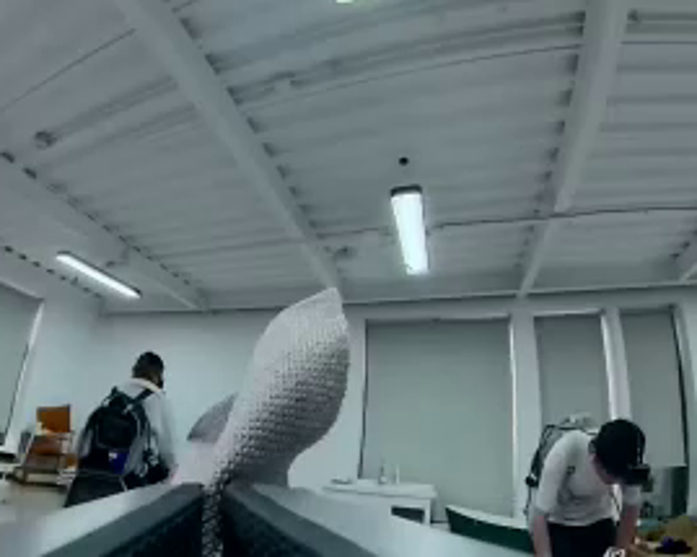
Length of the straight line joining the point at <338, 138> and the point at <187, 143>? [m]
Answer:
0.96
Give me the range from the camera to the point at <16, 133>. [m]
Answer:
1.95
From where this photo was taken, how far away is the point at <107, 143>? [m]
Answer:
2.21
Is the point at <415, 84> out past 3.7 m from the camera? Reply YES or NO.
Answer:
NO
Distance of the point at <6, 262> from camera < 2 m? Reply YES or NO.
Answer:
NO
